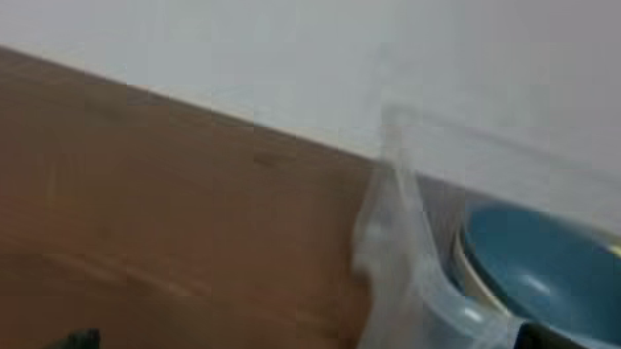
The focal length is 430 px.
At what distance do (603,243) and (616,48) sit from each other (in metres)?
0.315

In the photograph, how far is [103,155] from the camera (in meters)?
0.439

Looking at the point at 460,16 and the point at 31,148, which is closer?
the point at 31,148

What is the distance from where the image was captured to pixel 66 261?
30.6 cm

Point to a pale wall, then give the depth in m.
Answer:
(336, 37), 0.567 m

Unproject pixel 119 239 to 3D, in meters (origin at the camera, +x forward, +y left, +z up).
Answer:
(0.342, 0.156, -0.053)

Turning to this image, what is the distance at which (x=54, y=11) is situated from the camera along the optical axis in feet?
1.877

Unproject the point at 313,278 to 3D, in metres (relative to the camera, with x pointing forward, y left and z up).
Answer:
(0.375, -0.003, -0.092)

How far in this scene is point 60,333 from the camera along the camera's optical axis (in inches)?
10.06

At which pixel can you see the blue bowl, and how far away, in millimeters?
[574, 282], 367 millimeters

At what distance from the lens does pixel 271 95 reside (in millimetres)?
609

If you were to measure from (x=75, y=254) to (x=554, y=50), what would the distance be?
1.917 ft

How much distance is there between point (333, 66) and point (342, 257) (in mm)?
281

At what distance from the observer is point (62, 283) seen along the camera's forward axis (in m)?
0.289

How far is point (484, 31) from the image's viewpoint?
55.2 cm

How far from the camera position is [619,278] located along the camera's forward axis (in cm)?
34.8

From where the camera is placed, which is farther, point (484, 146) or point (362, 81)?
point (362, 81)

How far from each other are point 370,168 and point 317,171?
0.311 feet

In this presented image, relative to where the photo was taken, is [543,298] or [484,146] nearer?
[543,298]
